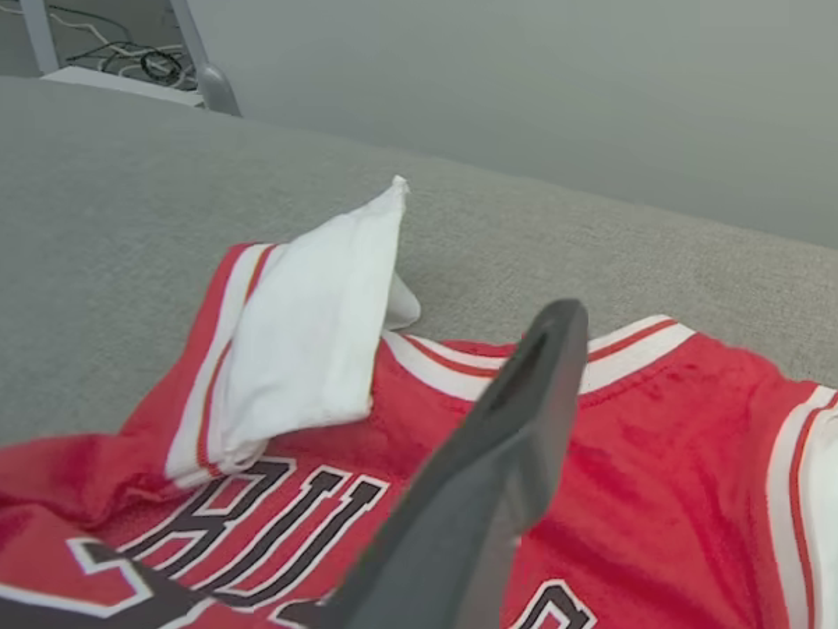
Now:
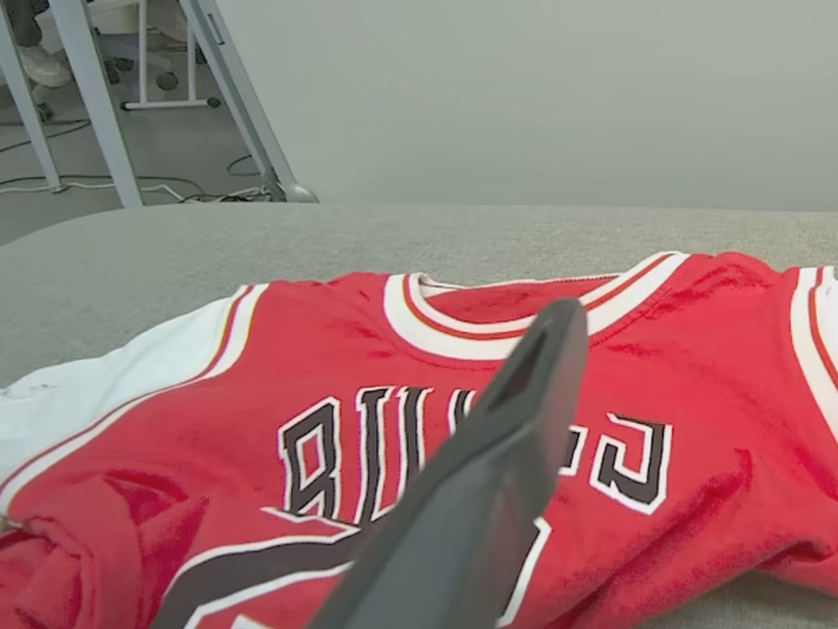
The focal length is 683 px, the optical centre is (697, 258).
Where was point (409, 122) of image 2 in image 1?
[332, 24]
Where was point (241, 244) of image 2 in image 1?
[92, 155]
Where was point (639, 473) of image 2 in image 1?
hidden
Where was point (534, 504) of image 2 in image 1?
on the gripper
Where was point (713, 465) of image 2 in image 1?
hidden
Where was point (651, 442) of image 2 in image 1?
hidden
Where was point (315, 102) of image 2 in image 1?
out of view
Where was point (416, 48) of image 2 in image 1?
out of view
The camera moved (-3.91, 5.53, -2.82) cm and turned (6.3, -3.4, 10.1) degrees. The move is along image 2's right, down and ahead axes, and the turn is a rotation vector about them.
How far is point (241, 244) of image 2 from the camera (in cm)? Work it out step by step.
Match in image 1: (92, 155)
Lens distortion: too large to triangulate
Depth by eye ≈ 45.6 cm
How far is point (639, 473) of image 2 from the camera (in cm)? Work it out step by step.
Match in image 1: hidden, so can't triangulate
Depth by eye ≈ 20.6 cm
